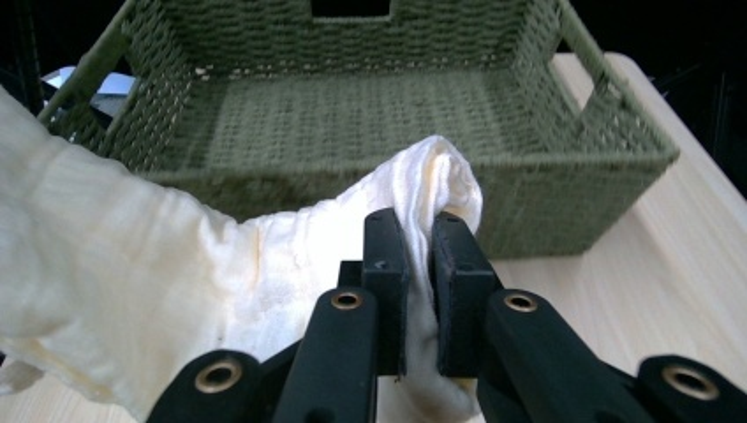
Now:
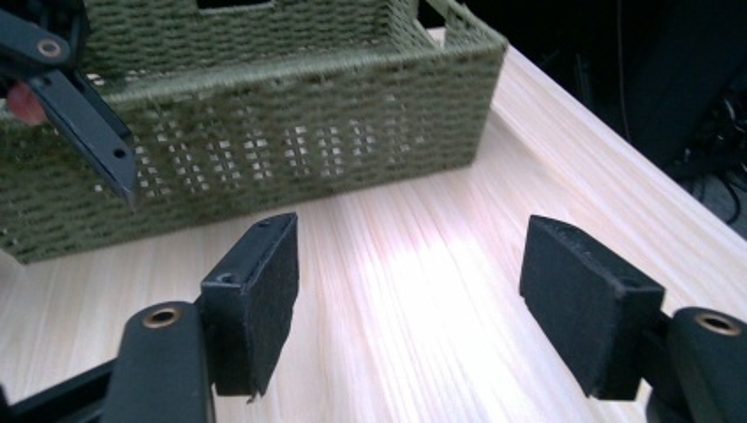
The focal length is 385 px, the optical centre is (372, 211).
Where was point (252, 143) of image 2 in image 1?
hidden
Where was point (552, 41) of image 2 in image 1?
[693, 51]
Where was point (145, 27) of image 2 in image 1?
[257, 30]
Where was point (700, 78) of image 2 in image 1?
out of view
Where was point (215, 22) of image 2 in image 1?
[327, 31]
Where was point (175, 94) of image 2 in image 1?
[280, 173]
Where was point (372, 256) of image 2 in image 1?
hidden
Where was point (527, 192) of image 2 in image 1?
[646, 310]
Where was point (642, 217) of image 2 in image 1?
out of view
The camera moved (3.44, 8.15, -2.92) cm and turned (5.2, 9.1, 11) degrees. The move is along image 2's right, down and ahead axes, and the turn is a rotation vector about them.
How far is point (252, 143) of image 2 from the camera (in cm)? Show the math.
Same point in image 1: hidden, so can't triangulate
Depth by eye ≈ 27.3 cm
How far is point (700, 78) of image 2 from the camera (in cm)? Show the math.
Same point in image 1: out of view, so can't triangulate
Depth by eye ≈ 106.0 cm
